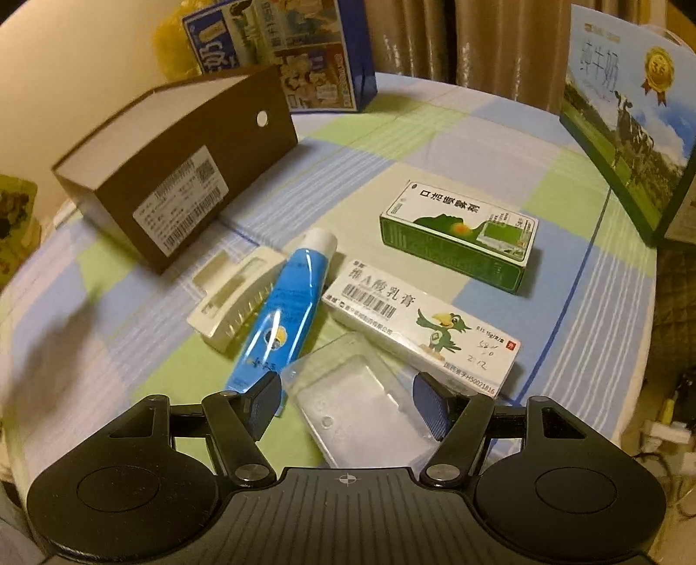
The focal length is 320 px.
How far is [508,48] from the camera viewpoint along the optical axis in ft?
2.999

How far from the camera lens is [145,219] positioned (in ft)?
0.841

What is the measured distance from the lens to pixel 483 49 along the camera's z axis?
1.002m

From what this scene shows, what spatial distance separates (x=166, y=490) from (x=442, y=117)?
19.13 inches

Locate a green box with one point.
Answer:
(457,235)

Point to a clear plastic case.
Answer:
(361, 400)

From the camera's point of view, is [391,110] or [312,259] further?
[391,110]

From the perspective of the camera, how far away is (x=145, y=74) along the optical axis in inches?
46.93

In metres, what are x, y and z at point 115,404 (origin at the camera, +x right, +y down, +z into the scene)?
(-0.196, 0.088, 0.213)

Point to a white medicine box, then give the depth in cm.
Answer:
(418,326), 19.2 cm

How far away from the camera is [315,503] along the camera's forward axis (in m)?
0.049

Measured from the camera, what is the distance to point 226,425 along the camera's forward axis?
7.4cm

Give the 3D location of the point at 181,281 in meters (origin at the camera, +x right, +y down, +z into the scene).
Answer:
(-0.160, -0.018, 0.285)

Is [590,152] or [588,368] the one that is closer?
[588,368]

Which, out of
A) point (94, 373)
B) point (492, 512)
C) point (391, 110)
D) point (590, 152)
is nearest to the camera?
point (492, 512)

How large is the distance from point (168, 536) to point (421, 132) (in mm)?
442

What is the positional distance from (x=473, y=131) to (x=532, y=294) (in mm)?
262

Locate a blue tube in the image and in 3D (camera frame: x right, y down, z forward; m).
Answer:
(279, 313), at (-0.049, 0.010, 0.229)

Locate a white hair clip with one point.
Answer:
(231, 300)

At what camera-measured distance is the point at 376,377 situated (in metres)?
0.204

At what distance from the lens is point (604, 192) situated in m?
0.269

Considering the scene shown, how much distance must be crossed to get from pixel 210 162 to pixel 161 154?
60 mm
